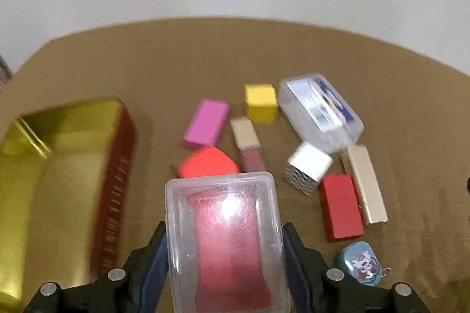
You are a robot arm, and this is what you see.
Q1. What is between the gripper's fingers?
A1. A clear plastic case with something red showing through it.

Q2. Estimate depth: the gold bar seen at <366, 184>. A rough figure will do.
A2. 202 millimeters

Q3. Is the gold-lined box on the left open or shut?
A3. Open

Q4. How far into the scene is the pink block seen at <206, 123>, counting from the camera? A rough figure will do.
A4. 250 millimeters

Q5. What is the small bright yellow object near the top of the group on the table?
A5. A yellow cube-shaped block

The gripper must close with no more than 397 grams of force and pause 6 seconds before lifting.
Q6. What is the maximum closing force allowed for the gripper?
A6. The gripper may close with at most 397 grams of force.

